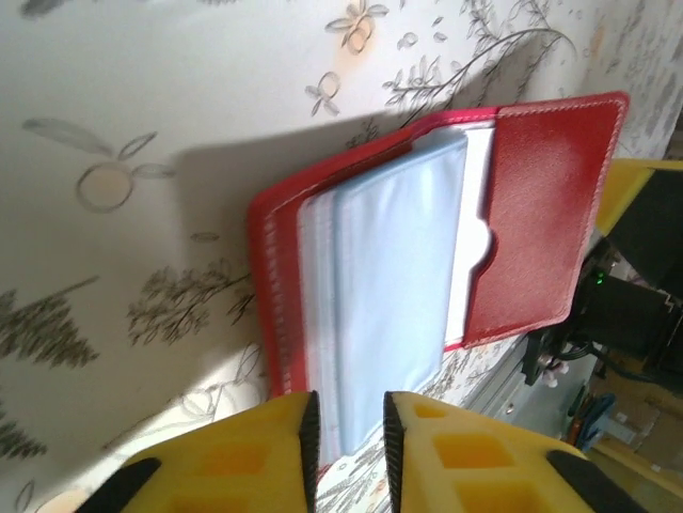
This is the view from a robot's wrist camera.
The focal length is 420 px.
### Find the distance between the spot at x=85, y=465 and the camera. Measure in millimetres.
84

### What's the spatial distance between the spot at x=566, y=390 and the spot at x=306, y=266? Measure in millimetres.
597

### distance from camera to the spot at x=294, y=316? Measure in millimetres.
101

